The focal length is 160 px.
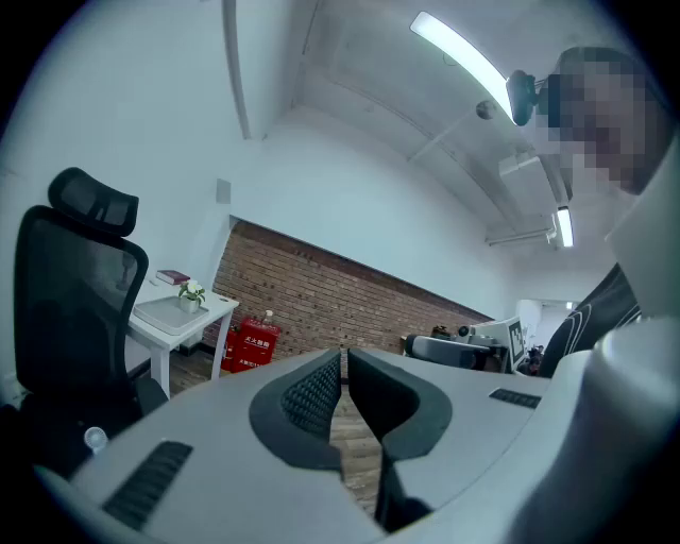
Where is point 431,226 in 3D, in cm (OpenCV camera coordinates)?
(122.8, -60.2, 195.1)

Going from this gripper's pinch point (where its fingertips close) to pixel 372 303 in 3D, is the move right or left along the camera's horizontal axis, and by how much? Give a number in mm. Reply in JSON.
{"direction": "right", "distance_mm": 357}

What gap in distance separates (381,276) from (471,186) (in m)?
2.026

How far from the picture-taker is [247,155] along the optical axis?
1238 millimetres

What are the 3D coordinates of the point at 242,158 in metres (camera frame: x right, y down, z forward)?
(-0.948, -1.092, 1.219)

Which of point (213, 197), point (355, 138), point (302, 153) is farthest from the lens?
point (355, 138)

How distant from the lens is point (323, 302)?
1.644 meters

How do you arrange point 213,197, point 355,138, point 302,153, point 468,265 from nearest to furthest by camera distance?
point 213,197 < point 302,153 < point 355,138 < point 468,265

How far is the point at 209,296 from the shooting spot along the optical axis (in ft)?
2.924

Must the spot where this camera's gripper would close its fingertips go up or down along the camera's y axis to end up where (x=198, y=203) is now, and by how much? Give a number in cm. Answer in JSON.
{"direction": "up", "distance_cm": 57.5}

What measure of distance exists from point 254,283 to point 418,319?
2045 mm

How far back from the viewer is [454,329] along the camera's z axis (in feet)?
7.415

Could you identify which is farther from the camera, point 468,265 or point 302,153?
point 468,265

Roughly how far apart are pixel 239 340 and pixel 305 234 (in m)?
1.142

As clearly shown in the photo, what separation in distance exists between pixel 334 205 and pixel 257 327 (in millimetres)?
1370

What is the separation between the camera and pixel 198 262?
111.3 cm

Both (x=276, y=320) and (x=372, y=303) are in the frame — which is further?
(x=372, y=303)

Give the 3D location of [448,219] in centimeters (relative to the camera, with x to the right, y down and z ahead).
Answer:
(161.9, -78.0, 207.4)

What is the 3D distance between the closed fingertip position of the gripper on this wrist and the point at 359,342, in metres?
1.827

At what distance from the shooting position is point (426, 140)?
4.923 ft

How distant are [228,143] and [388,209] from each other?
169.2cm

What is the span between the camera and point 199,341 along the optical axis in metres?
1.225

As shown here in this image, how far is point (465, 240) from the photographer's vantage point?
7.232 ft

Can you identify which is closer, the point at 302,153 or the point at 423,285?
the point at 302,153

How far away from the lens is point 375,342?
5.941 feet

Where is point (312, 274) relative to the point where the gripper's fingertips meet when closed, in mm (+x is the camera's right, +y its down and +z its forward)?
(-293, -20, 1509)

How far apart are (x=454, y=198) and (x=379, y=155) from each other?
143.8 centimetres
